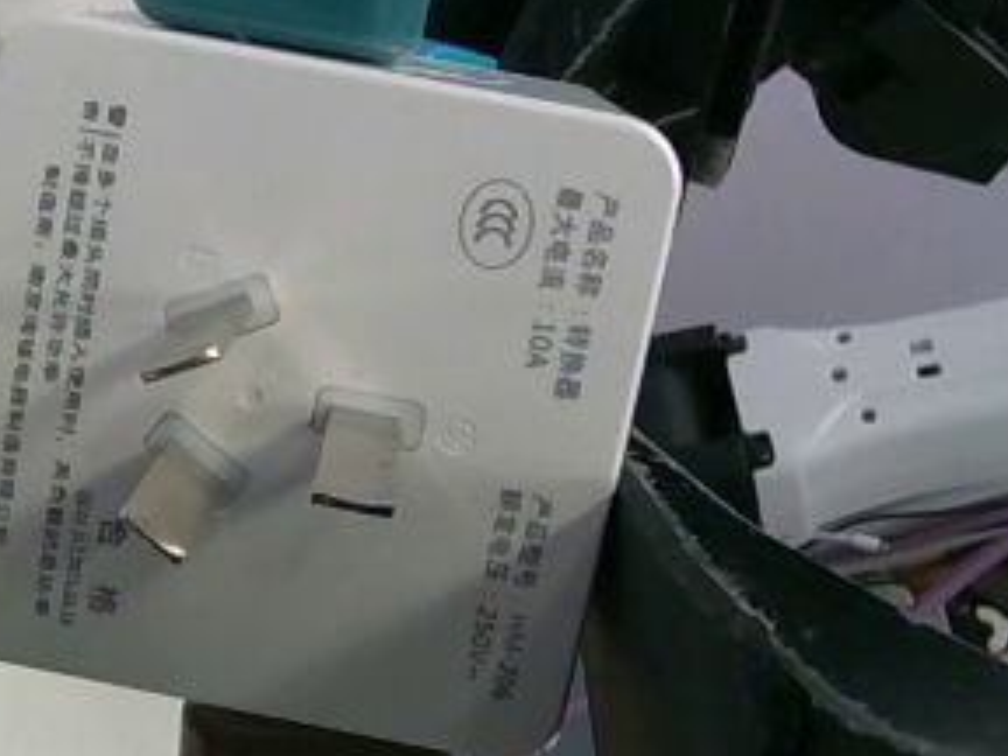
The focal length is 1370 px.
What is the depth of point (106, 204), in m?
0.12
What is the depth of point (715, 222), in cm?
79.8
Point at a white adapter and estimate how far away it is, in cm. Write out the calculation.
Location: (309, 320)
Edge pixels: (223, 706), (352, 64)
Apparent size = √((352 - 223)² + (706 - 64)²) = 655 px
Real size ≈ 5.8 cm
Distance = focal length × real size / apparent size = 1370 × 5.8 / 655 = 12.1 cm
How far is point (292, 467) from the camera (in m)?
0.12
